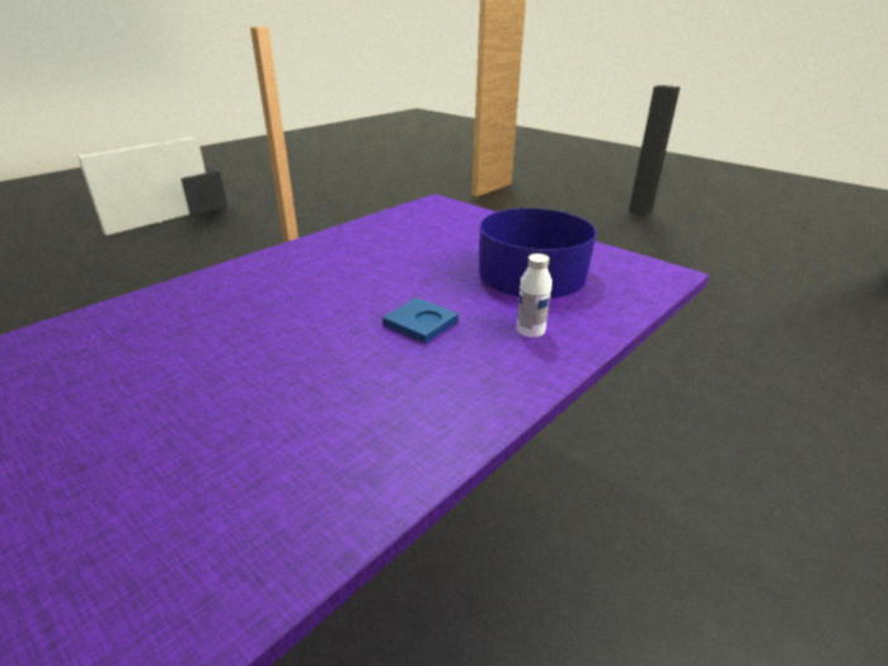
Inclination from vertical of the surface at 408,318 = 89 deg
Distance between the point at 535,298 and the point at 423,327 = 18.7 centimetres
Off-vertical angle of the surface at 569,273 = 3 deg
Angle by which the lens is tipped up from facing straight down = 58 deg
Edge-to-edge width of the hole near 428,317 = 4.6 centimetres
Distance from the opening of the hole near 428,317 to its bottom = 0.6 centimetres
